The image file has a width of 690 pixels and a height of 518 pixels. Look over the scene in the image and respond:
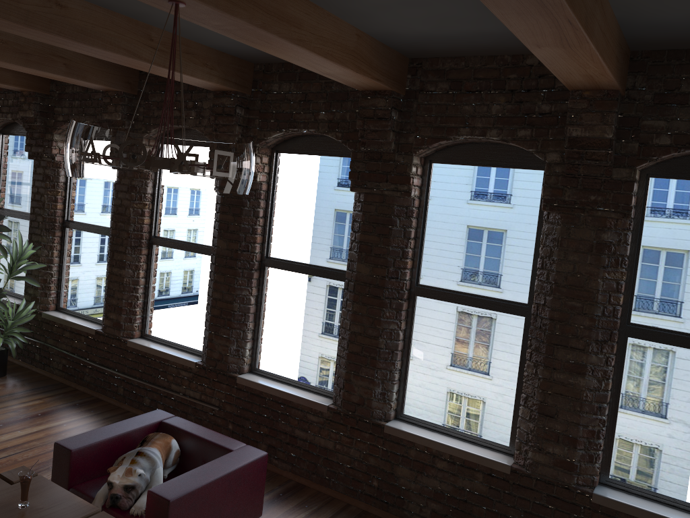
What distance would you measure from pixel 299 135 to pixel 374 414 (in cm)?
235

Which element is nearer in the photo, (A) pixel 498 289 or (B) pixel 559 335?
(B) pixel 559 335

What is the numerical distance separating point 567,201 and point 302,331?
7.97ft

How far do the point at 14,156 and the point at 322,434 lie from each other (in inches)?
212

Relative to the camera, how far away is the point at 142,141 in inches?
89.8

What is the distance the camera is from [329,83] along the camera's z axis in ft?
15.4

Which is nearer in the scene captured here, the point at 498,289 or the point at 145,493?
the point at 145,493

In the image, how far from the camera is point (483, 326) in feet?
14.0

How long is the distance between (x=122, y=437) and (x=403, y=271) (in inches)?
89.4

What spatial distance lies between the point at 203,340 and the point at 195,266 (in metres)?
0.72

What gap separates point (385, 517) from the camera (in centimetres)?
444

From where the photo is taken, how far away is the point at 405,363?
4.56 metres

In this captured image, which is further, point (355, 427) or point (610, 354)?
point (355, 427)

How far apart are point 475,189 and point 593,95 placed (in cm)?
108

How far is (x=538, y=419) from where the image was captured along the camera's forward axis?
388cm

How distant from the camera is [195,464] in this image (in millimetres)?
4076

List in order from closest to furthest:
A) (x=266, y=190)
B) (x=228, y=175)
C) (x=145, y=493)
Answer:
(x=228, y=175) → (x=145, y=493) → (x=266, y=190)

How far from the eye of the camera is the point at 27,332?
648cm

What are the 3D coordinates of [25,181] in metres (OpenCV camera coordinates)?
(-3.90, -0.61, 7.29)

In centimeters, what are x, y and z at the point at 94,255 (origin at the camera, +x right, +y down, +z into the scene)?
(-274, 27, 654)

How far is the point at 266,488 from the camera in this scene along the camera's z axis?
4701mm

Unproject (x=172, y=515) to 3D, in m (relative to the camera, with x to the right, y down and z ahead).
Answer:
(-0.95, 1.57, 3.30)

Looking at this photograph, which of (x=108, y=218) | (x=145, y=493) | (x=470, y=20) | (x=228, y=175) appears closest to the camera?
(x=228, y=175)
